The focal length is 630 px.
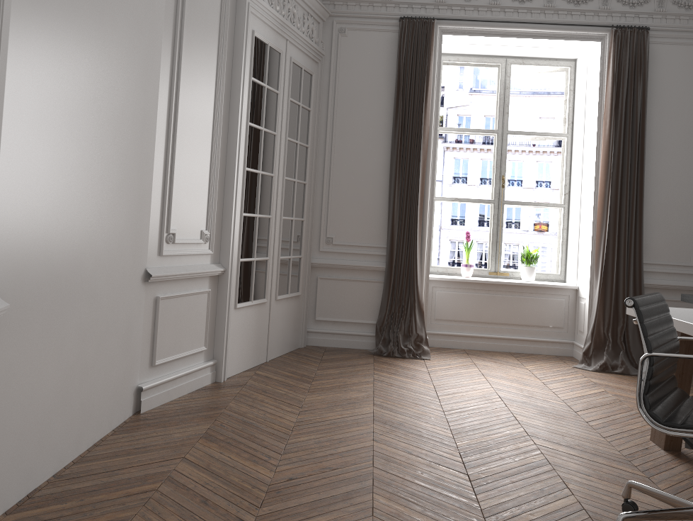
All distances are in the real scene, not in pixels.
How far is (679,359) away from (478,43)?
383 cm

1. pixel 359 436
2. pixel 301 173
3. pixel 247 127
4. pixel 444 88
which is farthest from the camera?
pixel 444 88

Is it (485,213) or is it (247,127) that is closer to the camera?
(247,127)

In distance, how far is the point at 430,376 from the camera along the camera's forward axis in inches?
197

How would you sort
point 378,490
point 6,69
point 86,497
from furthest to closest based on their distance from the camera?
point 378,490
point 86,497
point 6,69

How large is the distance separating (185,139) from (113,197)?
0.92 meters

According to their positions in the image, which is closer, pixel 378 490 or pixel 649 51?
pixel 378 490

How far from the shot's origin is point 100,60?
2.78 meters

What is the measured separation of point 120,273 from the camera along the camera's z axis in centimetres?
324

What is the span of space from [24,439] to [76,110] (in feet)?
4.36

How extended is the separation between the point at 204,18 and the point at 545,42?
3.53 m

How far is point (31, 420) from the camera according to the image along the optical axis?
8.19 ft

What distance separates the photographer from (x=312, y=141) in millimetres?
5719

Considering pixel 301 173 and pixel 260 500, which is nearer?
pixel 260 500

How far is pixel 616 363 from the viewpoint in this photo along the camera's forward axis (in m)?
5.56

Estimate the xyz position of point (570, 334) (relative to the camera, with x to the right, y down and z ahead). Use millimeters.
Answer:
(2194, 716, 6219)

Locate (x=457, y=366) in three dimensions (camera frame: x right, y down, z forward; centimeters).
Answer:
(95, 89, 544)

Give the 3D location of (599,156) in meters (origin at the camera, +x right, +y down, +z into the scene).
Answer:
(2.35, -0.97, 5.77)

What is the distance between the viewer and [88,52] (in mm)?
2664

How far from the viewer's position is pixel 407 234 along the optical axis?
228 inches

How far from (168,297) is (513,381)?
9.01ft

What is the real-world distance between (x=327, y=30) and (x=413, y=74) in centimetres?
94

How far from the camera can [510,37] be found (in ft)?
18.9
